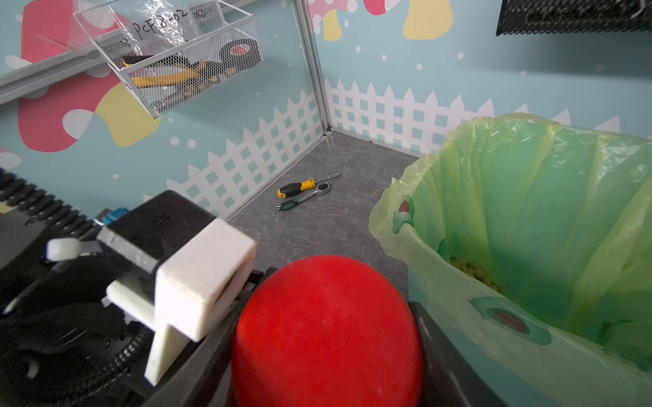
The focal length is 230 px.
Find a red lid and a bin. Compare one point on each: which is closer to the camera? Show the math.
Red lid: pixel (328, 338), depth ≈ 6.9 cm
Bin: pixel (529, 356), depth ≈ 16.6 cm
Compare the depths: 6.9 < 16.6
Answer: red lid
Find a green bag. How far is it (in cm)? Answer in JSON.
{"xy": [529, 194], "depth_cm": 27.7}
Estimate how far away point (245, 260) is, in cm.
9.0
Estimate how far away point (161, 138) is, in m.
0.54
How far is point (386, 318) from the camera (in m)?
0.07
